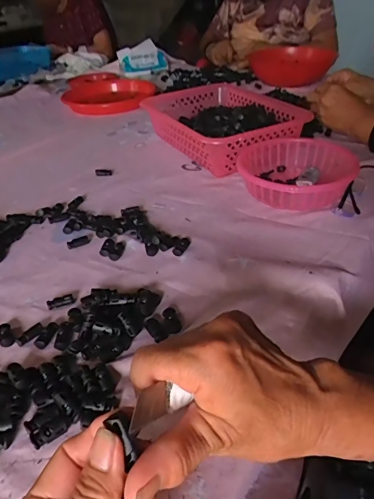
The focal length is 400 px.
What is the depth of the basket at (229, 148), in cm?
75.7
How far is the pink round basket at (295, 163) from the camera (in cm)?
60.8
